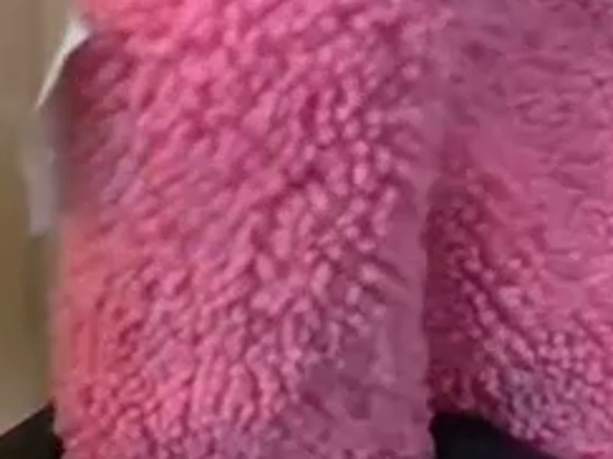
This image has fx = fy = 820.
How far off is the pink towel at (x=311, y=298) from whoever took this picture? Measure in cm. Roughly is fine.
9 centimeters from the camera.
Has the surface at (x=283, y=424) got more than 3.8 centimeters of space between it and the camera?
yes
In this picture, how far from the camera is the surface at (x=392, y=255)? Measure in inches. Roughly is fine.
Estimated at 3 inches.
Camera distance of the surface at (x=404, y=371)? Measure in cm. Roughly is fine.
9 centimeters from the camera.
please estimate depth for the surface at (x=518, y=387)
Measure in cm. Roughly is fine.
Approximately 11 centimeters.
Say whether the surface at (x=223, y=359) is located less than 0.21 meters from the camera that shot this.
yes
